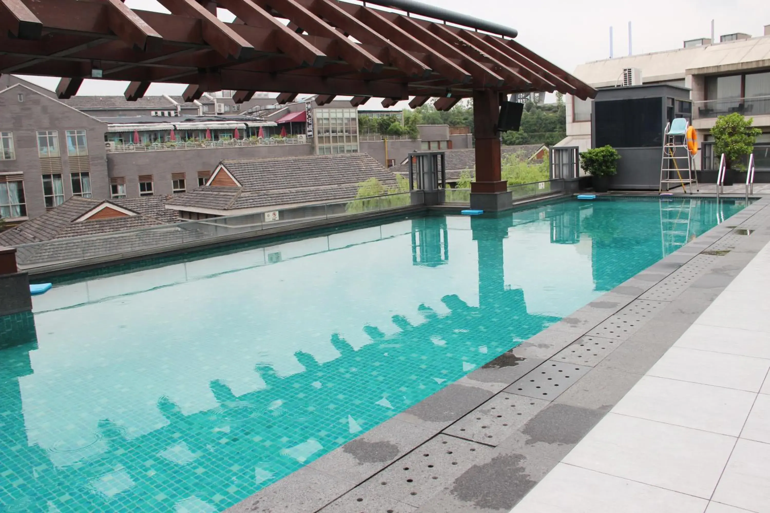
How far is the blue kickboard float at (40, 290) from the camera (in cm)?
1000.0
